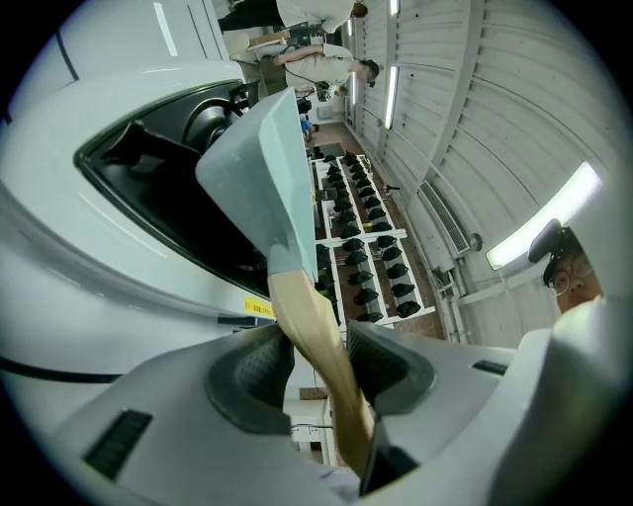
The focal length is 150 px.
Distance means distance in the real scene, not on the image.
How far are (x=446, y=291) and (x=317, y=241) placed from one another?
1.963 metres

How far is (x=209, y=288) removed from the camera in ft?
0.270

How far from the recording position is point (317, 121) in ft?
13.899

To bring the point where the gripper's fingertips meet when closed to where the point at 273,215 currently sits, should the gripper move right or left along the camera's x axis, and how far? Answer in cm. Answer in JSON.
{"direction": "left", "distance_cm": 3.2}

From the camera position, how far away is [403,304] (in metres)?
1.350

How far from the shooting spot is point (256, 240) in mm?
87

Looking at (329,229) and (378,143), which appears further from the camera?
(378,143)

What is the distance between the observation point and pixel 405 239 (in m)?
2.433

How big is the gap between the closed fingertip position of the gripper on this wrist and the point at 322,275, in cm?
147.0

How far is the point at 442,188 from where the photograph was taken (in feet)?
6.166

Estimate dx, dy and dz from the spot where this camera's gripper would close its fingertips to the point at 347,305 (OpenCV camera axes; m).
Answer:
(0.404, 0.696, 1.873)

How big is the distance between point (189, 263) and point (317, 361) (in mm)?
90

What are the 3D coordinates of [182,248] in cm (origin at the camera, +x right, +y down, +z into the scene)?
(-7.4, -0.2, 6.5)

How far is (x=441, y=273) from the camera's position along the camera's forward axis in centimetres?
185.6

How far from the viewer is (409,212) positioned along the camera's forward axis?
2.450m

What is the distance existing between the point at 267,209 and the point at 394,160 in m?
4.175

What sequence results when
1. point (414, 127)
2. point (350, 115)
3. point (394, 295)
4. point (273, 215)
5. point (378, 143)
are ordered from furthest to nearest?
point (350, 115) → point (378, 143) → point (414, 127) → point (394, 295) → point (273, 215)

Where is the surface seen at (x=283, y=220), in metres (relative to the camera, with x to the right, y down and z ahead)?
(-0.019, -0.017, 0.079)

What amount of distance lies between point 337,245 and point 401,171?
264.8 centimetres

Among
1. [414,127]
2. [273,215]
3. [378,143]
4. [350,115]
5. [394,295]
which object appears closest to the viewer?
[273,215]

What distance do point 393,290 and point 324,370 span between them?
5.382 feet

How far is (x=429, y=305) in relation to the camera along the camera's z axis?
1890 mm

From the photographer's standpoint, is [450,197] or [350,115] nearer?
[450,197]

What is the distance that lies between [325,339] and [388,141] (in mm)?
4507

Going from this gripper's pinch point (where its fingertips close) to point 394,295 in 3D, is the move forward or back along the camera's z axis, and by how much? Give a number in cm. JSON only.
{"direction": "forward", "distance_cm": 133.5}

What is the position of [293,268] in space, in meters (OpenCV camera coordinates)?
(-0.014, 0.009, 0.083)

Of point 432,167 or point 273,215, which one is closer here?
point 273,215
